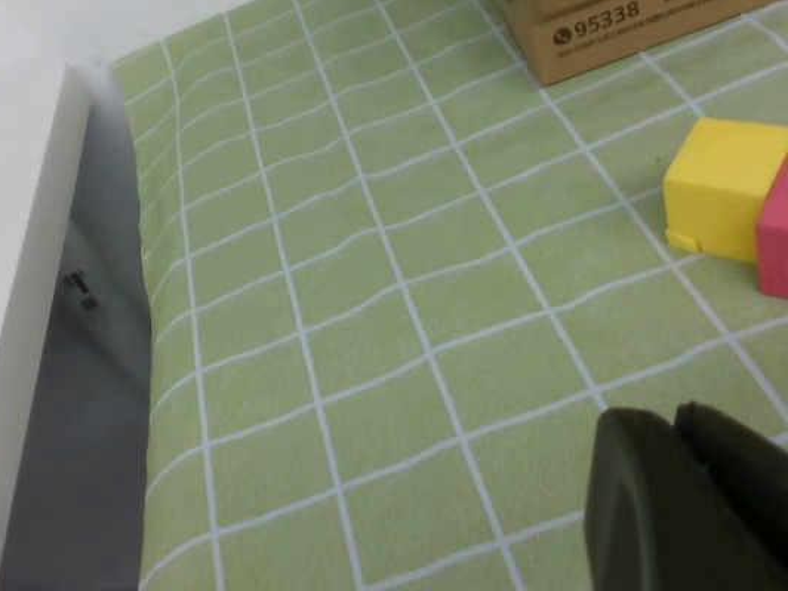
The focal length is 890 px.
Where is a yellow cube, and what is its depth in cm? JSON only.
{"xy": [720, 177], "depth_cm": 31.7}
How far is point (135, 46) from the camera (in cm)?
65.0
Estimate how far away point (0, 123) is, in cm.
61.7
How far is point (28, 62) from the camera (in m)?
0.650
